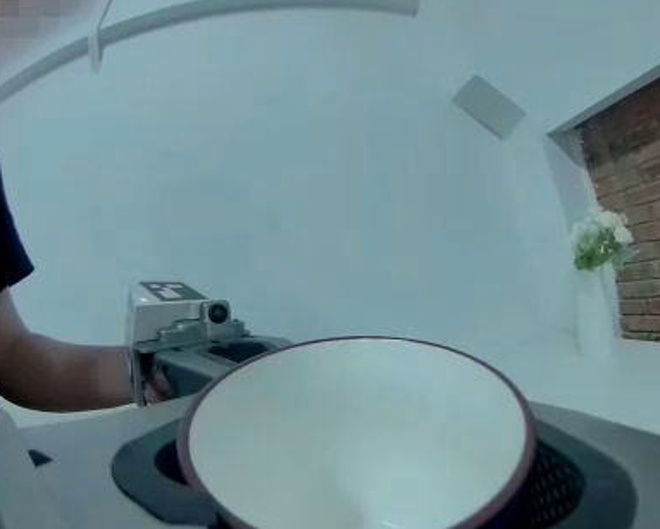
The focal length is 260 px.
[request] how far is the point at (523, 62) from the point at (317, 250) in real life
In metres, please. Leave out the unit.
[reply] 0.878
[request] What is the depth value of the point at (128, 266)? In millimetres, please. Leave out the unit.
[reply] 572
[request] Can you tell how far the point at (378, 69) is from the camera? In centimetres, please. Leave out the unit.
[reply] 70.8
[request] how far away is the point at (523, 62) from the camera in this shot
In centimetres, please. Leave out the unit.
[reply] 55.8
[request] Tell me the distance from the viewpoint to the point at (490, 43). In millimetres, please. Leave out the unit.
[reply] 619
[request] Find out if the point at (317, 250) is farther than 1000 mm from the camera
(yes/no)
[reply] No.
